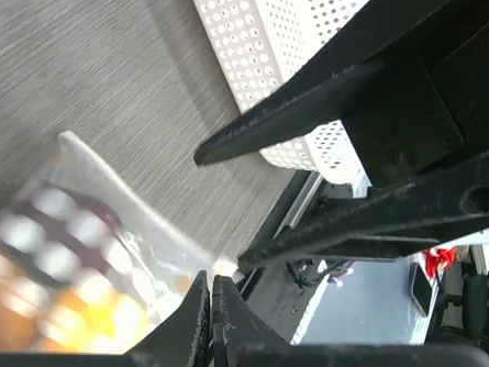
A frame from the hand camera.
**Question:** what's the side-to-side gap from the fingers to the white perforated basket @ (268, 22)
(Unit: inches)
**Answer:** right by 1.7 in

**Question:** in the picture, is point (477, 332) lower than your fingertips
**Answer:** yes

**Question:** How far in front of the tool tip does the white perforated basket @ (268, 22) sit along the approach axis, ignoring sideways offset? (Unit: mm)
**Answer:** about 278 mm

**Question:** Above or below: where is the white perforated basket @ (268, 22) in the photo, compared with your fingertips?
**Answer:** above

